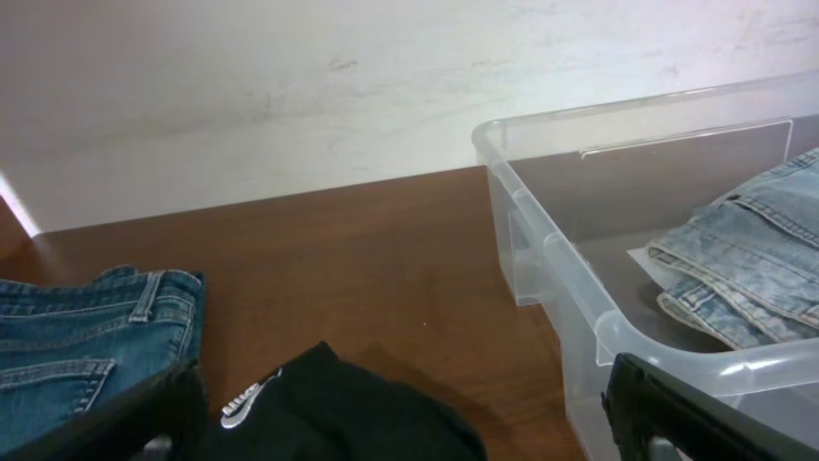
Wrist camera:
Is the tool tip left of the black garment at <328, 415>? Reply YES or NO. NO.
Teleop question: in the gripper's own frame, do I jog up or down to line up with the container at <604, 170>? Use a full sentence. For pointing at the container at <604, 170>, the required vertical shift in the end effector's frame is down.
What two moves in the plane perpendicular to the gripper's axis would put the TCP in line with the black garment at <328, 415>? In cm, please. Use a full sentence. The alignment correction needed for the black garment at <328, 415> in the gripper's own frame is 4.7 centimetres to the left and 12.6 centimetres down.
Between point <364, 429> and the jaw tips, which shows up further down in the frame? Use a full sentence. In the frame, point <364, 429> appears further down.
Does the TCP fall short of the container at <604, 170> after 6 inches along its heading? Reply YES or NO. YES.
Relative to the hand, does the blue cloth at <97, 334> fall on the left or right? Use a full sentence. Relative to my fingers, the blue cloth at <97, 334> is on my left.
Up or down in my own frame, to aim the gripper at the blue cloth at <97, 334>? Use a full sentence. In the gripper's own frame, the vertical direction toward the blue cloth at <97, 334> is down.
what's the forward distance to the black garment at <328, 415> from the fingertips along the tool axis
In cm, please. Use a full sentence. The along-axis distance from the fingertips to the black garment at <328, 415> works out to 9.6 centimetres.
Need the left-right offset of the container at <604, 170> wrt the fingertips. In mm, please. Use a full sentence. The left-right offset of the container at <604, 170> with respect to the end effector is 171 millimetres to the right.
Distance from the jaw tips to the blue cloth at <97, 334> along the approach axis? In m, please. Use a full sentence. To be level with the blue cloth at <97, 334>, the gripper must still advance 0.189 metres.
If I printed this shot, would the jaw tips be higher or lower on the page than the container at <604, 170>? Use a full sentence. The jaw tips are lower in the shot.
